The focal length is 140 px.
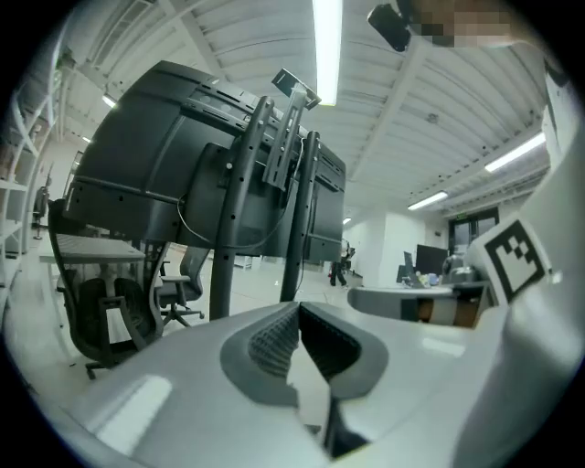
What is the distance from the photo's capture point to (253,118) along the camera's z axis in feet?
1.02

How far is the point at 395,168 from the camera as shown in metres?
2.10

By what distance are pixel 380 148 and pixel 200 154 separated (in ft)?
7.96

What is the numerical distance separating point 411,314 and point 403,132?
236.3cm

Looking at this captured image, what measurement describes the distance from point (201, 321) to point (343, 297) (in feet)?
8.65

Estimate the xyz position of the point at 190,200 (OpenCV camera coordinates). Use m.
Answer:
(-0.272, -0.085, 0.303)

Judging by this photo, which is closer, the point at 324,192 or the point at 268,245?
the point at 268,245

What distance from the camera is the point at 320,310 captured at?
0.290 ft

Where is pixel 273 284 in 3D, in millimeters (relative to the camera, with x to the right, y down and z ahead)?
(-498, 1159, 2995)

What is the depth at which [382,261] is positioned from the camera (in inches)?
118.91

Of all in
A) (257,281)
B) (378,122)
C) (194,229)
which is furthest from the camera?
(257,281)

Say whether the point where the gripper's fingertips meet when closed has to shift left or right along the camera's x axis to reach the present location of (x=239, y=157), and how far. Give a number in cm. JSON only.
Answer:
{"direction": "left", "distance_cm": 14.4}

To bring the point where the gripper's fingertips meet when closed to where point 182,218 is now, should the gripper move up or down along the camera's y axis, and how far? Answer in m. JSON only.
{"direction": "up", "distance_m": 0.091}

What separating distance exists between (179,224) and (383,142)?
247.3 centimetres

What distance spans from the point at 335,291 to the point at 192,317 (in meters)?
2.91

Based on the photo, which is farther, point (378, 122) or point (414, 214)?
point (414, 214)

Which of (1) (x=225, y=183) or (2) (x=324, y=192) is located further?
(2) (x=324, y=192)

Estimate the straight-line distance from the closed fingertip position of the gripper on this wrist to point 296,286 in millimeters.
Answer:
331

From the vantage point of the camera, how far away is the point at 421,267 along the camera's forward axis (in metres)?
1.26

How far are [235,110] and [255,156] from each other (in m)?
0.19

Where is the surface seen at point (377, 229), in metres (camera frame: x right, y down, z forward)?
(2.180, -0.098, 3.360)

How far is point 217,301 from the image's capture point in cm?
27.2

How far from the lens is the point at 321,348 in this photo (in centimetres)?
7.7

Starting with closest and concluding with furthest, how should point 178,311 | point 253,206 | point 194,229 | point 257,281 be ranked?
point 194,229, point 253,206, point 178,311, point 257,281

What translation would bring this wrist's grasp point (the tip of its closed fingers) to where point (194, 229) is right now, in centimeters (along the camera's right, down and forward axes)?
(-26.7, -6.3, 19.6)

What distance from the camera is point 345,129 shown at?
1.64m

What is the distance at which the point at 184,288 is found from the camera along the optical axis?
0.97 m
